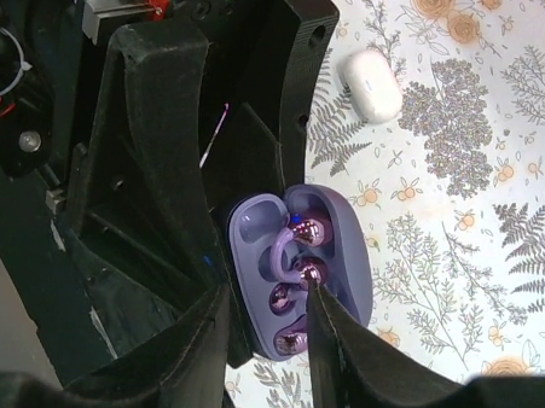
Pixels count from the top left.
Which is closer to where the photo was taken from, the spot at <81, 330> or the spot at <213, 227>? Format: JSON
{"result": "spot at <213, 227>"}
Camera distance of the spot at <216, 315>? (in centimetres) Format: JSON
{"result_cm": 11.3}
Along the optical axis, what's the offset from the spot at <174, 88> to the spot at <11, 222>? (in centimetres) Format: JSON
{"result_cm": 31.0}
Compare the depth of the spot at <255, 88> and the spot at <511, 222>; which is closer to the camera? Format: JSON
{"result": "spot at <255, 88>"}
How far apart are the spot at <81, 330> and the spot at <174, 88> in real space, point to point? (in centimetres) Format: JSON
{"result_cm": 36.7}
